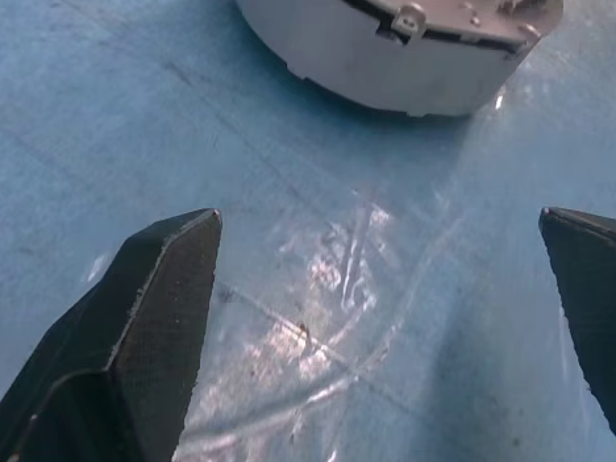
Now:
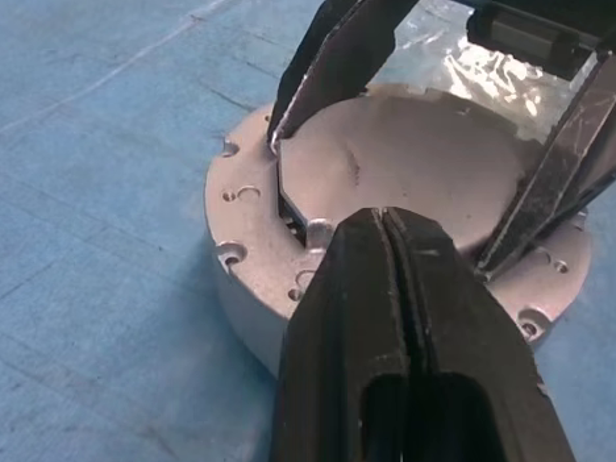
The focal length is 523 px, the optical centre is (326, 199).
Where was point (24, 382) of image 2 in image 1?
[62, 5]
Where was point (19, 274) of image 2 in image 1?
out of view
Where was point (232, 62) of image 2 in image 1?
out of view
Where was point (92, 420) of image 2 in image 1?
[122, 45]
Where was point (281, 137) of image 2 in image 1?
out of view
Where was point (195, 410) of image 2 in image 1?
[210, 64]
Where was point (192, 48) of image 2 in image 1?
out of view
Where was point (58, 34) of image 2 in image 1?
out of view
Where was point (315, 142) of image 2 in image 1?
out of view
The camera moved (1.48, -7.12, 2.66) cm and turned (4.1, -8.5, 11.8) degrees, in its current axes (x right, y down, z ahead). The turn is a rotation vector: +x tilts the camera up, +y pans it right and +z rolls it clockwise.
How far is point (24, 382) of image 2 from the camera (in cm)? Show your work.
Same point in image 1: (62, 5)
Lens distortion: small
Corrected for the turn = (62, 5) rotated by (-4.1, 8.5, -11.8) degrees = (130, 102)
Parallax in y = 102 - 382 = -280 px
Pixels from centre = 102 - 199 = -97 px
Depth = (focal length * move down - pixels from centre * move ahead) / parallax = (523 * (-7.12) - (-97) * 2.66) / (-280) = (-3723.76 - (-258.02)) / (-280) = -3465.74 / (-280) = 12.4 cm
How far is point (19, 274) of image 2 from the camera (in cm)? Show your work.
Same point in image 1: out of view, so can't triangulate
Depth by eye: about 14.1 cm
